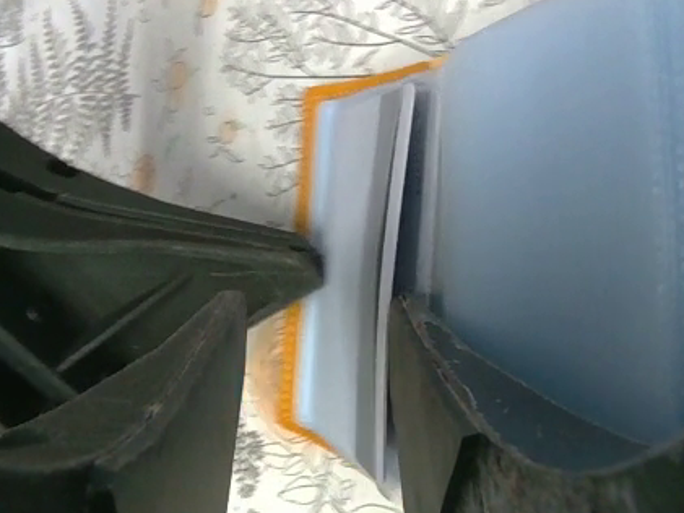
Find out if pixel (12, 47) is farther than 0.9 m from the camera no
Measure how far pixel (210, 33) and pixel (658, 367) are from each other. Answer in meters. 0.208 m
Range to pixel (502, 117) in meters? 0.117 m
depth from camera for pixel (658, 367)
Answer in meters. 0.095 m
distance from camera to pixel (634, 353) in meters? 0.098 m
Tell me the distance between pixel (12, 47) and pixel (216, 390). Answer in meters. 0.359 m
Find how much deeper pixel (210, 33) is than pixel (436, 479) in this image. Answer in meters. 0.165 m
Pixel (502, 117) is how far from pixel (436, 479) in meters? 0.060 m
